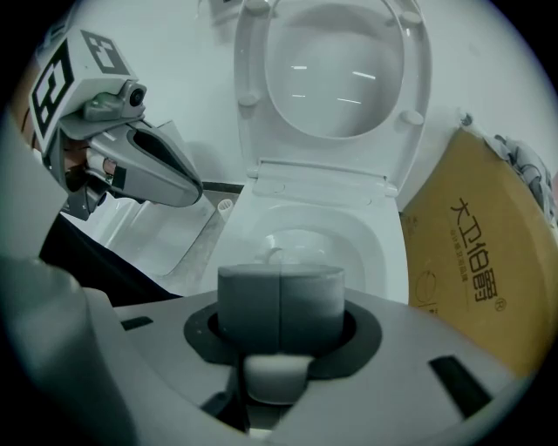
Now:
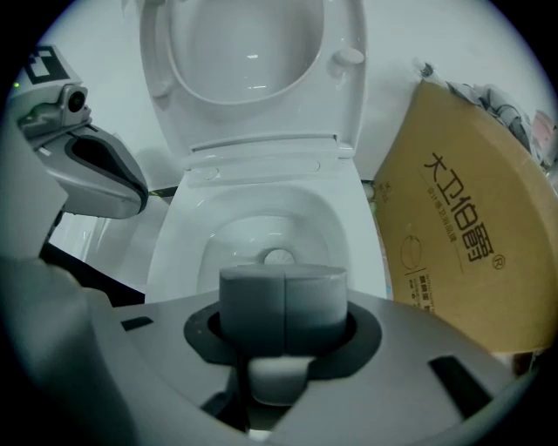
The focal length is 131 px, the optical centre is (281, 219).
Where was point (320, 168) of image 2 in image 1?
[370, 203]
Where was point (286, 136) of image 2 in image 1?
[347, 169]
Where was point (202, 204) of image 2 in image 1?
[267, 212]
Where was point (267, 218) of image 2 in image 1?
[310, 233]
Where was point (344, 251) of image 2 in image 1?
[382, 273]
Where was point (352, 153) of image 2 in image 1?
[396, 194]
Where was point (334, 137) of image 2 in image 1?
[384, 177]
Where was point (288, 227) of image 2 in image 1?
[327, 245]
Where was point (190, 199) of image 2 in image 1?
[255, 205]
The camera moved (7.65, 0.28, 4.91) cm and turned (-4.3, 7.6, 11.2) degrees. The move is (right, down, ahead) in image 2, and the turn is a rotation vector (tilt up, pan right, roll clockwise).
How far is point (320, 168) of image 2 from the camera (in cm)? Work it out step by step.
Match in image 1: (370, 203)
Lens distortion: too large to triangulate
Depth ≈ 22.0 cm
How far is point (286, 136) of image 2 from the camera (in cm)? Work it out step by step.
Match in image 1: (347, 169)
Lens distortion: too large to triangulate
Depth ≈ 22.7 cm
